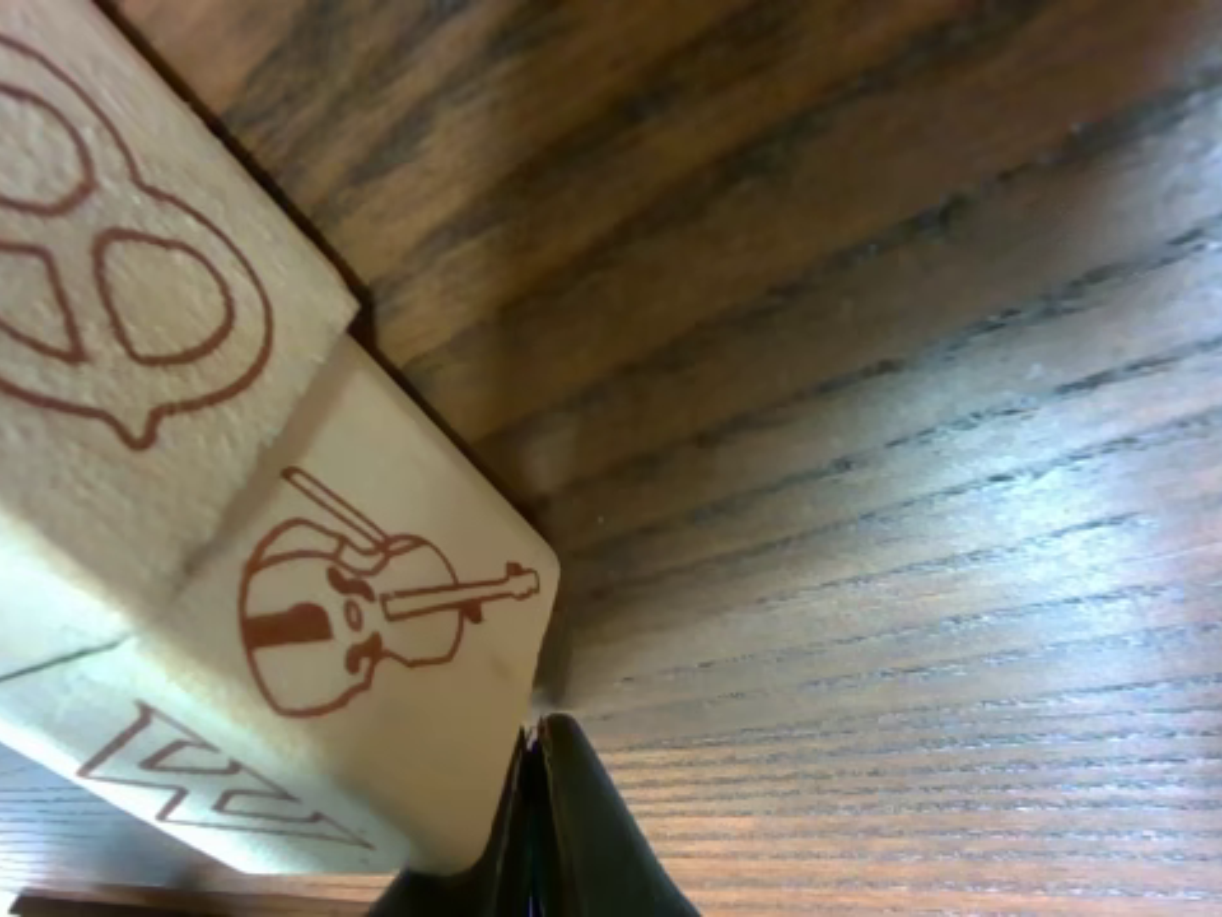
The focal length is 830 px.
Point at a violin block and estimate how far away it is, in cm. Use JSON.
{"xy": [291, 724], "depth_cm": 5.2}
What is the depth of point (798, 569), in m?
0.073
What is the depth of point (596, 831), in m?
0.065
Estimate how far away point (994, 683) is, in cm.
7.8
